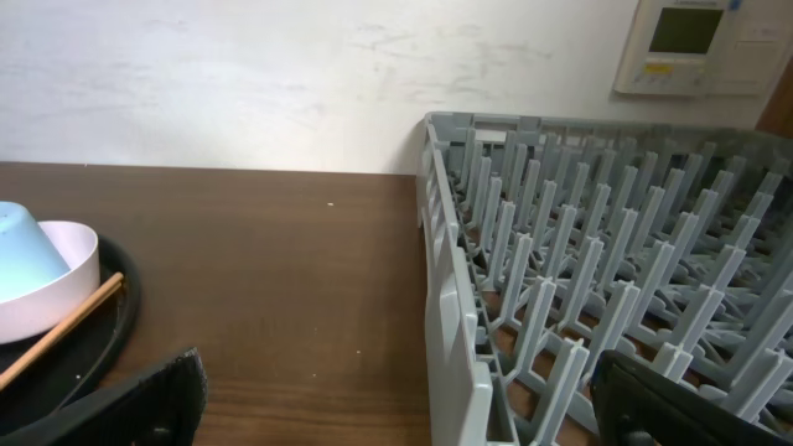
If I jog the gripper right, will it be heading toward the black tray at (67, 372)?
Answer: no
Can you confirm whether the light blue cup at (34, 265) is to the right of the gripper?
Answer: no
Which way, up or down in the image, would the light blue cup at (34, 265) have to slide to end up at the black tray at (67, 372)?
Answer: down
